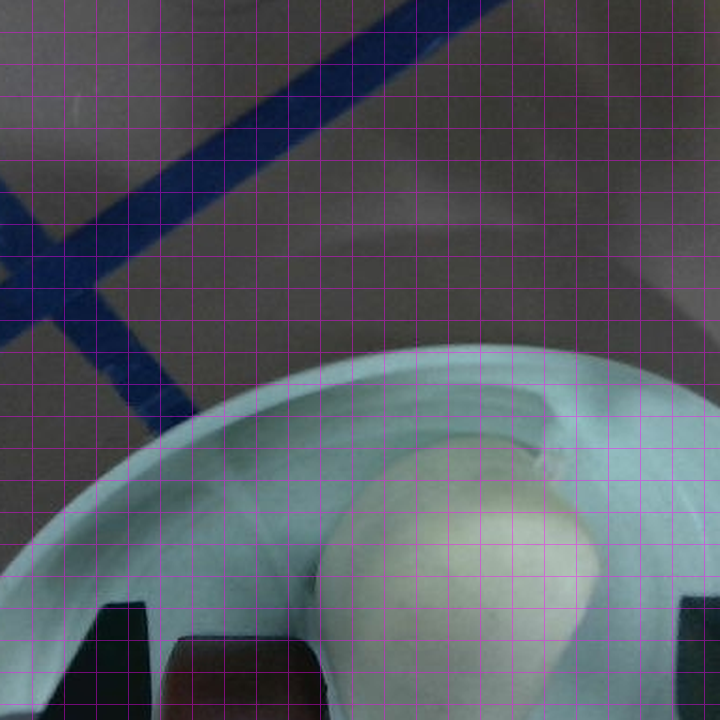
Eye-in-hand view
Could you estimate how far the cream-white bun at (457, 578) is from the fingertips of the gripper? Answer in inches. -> 0.6 inches
